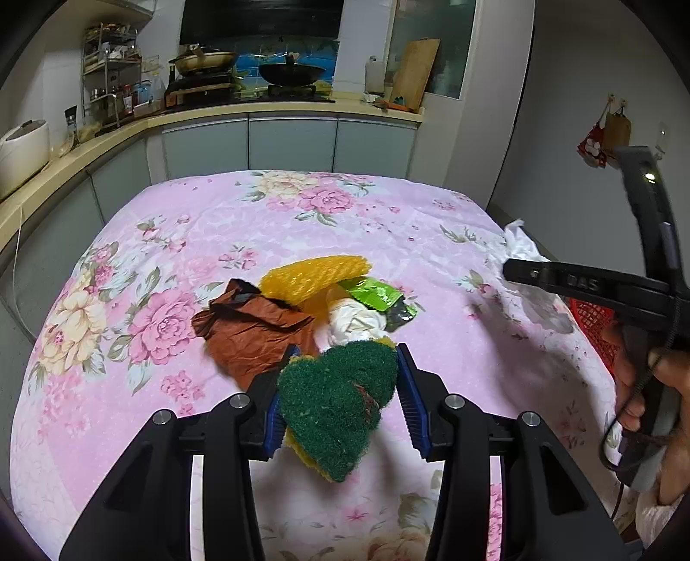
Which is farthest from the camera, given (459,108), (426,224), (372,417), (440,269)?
(459,108)

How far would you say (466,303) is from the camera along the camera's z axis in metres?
0.251

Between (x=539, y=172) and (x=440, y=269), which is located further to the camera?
(x=539, y=172)

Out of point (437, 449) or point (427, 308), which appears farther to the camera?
point (427, 308)

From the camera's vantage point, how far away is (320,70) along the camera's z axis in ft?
2.997

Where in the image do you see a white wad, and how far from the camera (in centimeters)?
(354,324), 19.3 centimeters

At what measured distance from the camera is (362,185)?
420 millimetres

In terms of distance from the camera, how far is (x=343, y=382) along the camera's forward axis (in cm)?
8.8

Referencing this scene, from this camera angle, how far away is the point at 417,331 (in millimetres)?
219

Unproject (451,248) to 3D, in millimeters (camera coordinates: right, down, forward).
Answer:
(139, -50, 322)

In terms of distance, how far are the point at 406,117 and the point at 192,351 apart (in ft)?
3.906

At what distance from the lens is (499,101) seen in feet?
2.387

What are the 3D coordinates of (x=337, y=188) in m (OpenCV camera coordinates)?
(-0.010, -0.152, 0.393)

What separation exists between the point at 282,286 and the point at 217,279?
0.369 ft

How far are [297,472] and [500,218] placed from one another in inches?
103.68

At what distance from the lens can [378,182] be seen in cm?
44.0

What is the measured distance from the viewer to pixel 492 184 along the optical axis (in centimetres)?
101.9

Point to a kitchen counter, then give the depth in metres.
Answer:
[276,110], 0.839 metres

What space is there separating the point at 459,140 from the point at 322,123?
21.38 inches

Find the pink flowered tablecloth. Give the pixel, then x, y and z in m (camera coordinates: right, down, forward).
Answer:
[216,225], at (-0.157, -0.076, 0.293)
